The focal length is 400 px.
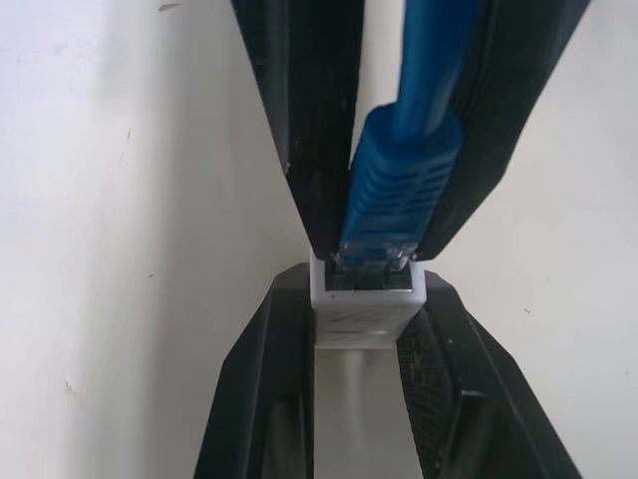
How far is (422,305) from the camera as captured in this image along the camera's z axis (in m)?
0.07

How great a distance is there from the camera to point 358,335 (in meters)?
0.09

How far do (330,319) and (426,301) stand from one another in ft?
0.06

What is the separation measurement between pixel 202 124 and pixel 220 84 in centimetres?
1.5

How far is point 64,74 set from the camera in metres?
0.12

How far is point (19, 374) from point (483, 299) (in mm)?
118

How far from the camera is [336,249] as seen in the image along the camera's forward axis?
0.217ft

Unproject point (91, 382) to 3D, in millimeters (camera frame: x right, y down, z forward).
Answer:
(-57, 36, 97)

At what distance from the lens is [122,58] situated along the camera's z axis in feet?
0.41

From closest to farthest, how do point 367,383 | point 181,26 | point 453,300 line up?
1. point 453,300
2. point 367,383
3. point 181,26

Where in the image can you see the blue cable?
(399,191)

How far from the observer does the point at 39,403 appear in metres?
0.10

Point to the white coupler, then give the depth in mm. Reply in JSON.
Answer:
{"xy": [363, 304], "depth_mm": 72}

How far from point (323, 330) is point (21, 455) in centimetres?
7.8

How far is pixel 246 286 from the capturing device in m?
0.10

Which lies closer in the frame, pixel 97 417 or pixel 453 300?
pixel 453 300

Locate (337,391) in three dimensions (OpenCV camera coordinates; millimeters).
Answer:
(4, 36, 94)

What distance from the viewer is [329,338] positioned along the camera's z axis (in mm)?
88

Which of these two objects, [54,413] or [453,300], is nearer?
[453,300]
